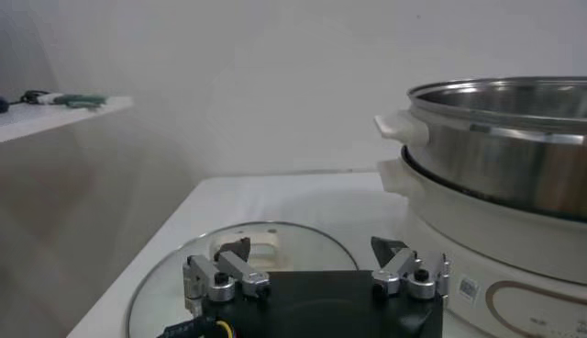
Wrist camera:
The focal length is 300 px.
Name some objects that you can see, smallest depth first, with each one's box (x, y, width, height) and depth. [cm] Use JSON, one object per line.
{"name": "stainless steel steamer pot", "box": [375, 77, 212, 145], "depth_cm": 21.8}
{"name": "white electric cooker", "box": [375, 77, 212, 261], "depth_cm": 23.9}
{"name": "glass pot lid", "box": [126, 221, 232, 117], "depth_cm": 35.9}
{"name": "white shelf", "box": [0, 96, 133, 46], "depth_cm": 38.9}

